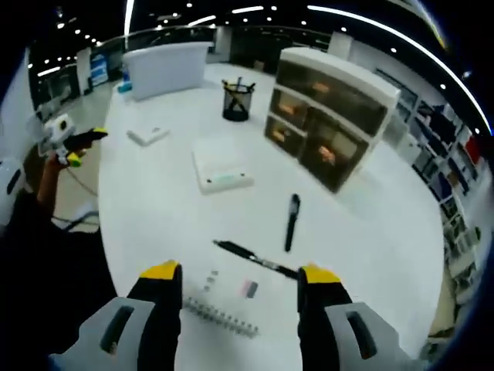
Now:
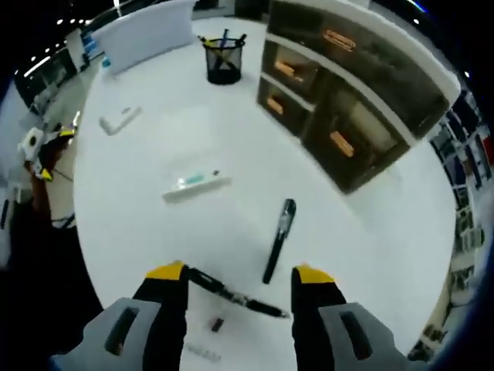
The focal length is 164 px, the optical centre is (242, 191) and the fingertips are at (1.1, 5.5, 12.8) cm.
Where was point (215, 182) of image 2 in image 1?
[242, 180]
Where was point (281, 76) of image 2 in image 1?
[283, 114]
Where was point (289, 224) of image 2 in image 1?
[297, 210]
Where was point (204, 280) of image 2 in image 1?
[239, 248]
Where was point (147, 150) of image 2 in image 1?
[180, 160]
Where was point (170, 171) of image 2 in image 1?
[206, 171]
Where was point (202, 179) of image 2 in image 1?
[232, 178]
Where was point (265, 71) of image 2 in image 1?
[271, 111]
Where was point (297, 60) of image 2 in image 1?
[294, 102]
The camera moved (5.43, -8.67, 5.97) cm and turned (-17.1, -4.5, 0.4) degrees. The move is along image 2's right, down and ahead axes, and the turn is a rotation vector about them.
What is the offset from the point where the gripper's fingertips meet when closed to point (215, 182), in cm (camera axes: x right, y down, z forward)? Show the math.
In image 1: (242, 180)
Lens distortion: small
Without the rotation = (242, 180) rotated by (17.1, 4.5, -0.4) degrees = (255, 128)
Parallax in y = 128 - 182 = -54 px
Pixels from centre = 128 - 191 = -63 px
Depth = (focal length × move down - pixels from centre × move ahead) / parallax = (164 × (-8.67) - (-63) × 5.97) / (-54) = (-1421.88 - (-376.11)) / (-54) = -1045.77 / (-54) = 19.4 cm
Right of the camera = (x - centre x) × depth / focal length = (215 - 242) × 19.4 / 164 = -3.2 cm
Down from the camera = (y - centre y) × depth / focal length = (182 - 191) × 19.4 / 164 = -1.1 cm
From the fingertips = (right, down, depth) - fingertips = (-3.2, -1.1, 19.4) - (1.1, 5.5, 12.8) = (-4.3, -6.6, 6.6) cm
Would closing now pinch that exact spot? no
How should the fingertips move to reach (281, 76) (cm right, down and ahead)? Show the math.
In image 1: (283, 114)
Lens distortion: too large to triangulate
Estimated depth ≈ 18.3 cm
Right of the camera ≈ 5.4 cm
Down from the camera ≈ -15.9 cm
From the fingertips = (right, down, depth) - fingertips = (5.4, -15.9, 18.3) - (1.1, 5.5, 12.8) = (4.3, -21.4, 5.5) cm
Would closing now pinch that exact spot? no
